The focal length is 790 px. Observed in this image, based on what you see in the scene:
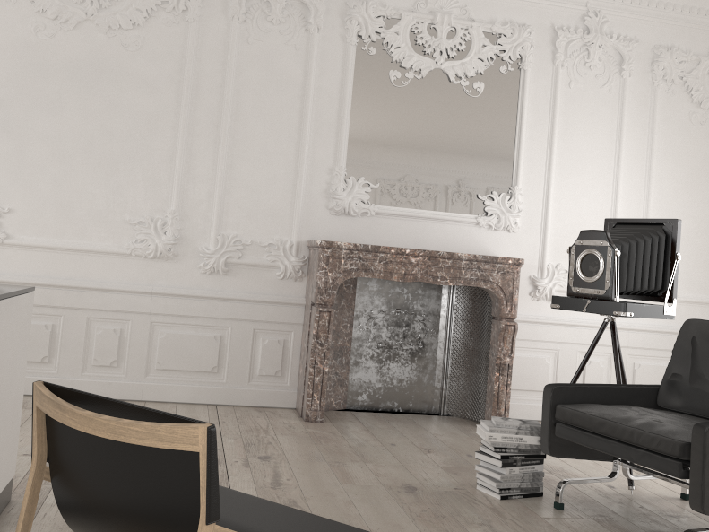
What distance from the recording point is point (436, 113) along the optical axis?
6088mm

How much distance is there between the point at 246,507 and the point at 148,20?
171 inches

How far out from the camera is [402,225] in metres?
6.04

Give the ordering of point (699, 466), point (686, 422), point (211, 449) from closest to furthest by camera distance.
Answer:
point (211, 449) < point (699, 466) < point (686, 422)

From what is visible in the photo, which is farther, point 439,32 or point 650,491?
point 439,32

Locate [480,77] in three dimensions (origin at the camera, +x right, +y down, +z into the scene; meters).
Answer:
(0.99, -1.48, 6.15)

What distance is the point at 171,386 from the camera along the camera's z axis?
18.7 ft

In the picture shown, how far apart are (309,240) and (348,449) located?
1.65m

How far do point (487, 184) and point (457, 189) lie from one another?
248 millimetres

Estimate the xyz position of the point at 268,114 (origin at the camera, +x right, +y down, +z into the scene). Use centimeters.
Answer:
(-64, -112, 582)

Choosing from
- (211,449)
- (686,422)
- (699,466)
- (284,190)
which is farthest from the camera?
(284,190)

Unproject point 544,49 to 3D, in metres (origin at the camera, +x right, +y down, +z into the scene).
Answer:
(1.52, -1.73, 6.25)

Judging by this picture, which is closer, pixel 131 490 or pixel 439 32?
pixel 131 490

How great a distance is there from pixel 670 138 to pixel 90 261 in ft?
15.3

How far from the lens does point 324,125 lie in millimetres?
5906

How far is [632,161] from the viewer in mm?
6428

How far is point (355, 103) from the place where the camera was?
5956 mm

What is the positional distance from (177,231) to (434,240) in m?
1.94

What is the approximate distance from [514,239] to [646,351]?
4.72 feet

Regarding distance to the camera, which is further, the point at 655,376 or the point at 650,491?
the point at 655,376

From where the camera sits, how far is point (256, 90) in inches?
228

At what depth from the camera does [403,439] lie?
17.0 feet

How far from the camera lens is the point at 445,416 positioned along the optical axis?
612 centimetres
